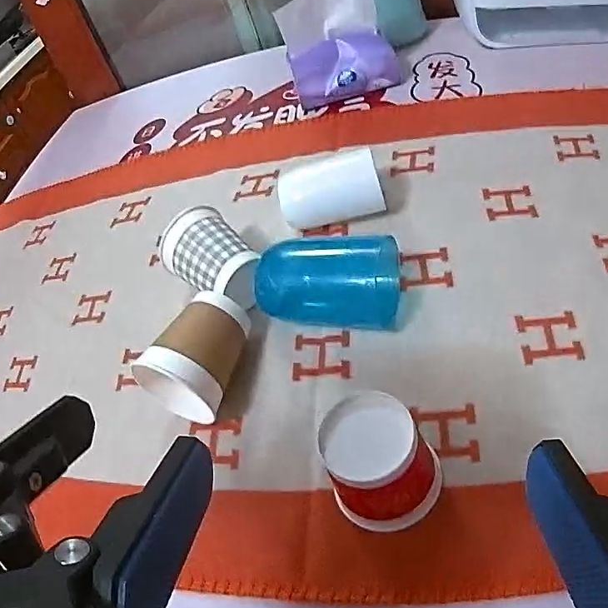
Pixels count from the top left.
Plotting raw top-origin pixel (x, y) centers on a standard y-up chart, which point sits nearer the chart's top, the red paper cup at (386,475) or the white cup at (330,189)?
the red paper cup

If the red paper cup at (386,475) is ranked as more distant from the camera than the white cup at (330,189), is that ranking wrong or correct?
wrong

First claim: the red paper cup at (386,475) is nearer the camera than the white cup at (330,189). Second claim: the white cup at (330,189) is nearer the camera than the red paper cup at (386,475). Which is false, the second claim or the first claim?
the second claim

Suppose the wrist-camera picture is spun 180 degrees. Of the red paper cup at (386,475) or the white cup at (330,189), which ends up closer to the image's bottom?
the white cup

